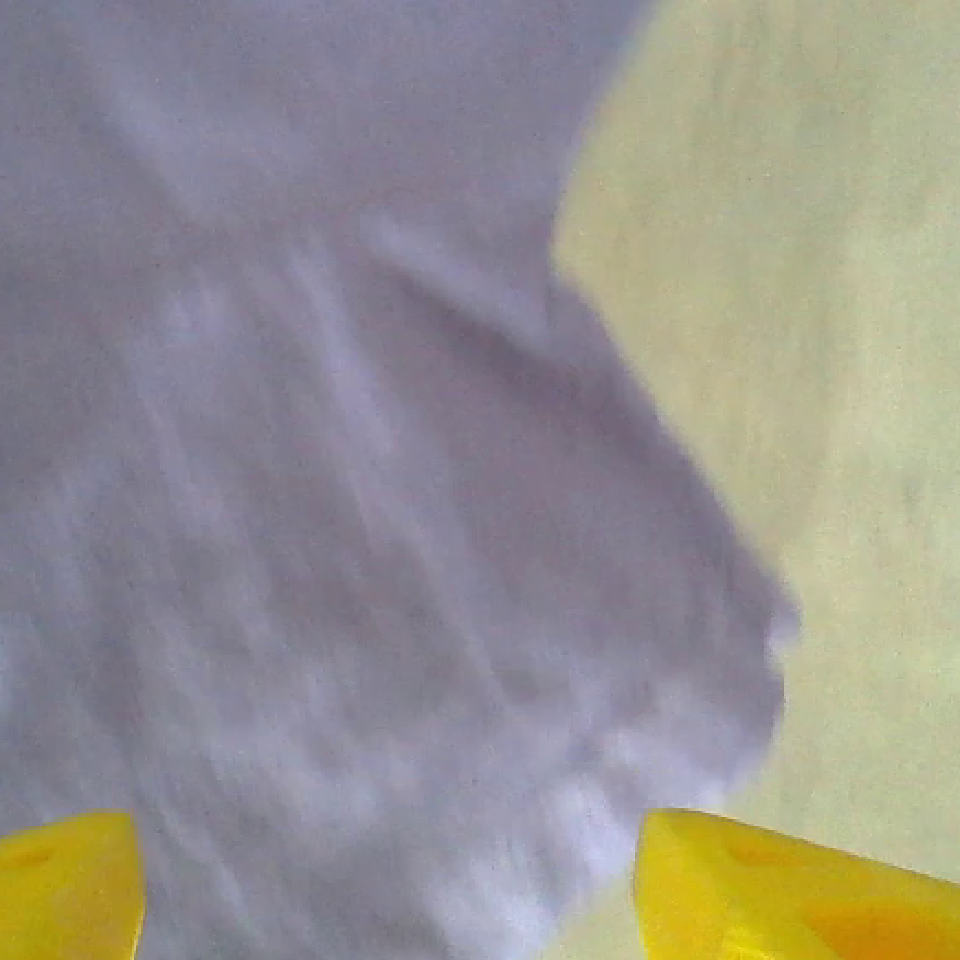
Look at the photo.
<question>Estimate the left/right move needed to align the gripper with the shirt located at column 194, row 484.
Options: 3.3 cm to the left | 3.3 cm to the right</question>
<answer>3.3 cm to the left</answer>
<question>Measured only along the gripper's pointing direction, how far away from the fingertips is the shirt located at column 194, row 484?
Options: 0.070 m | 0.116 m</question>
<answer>0.070 m</answer>
